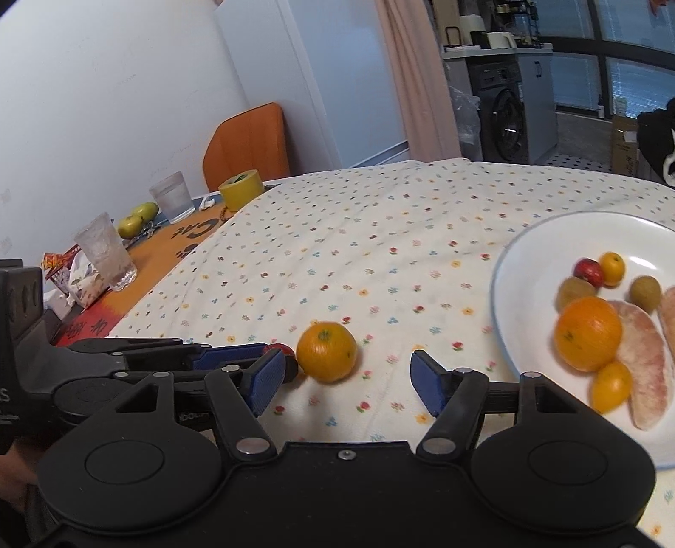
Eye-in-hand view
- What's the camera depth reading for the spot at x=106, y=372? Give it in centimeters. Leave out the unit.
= 12.8
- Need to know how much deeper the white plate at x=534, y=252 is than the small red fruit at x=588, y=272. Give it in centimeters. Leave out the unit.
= 3.0
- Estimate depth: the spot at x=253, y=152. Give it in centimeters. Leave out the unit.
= 112.5
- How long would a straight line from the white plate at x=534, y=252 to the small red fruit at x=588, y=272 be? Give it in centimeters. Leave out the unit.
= 4.4
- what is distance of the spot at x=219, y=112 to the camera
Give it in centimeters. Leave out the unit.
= 117.7
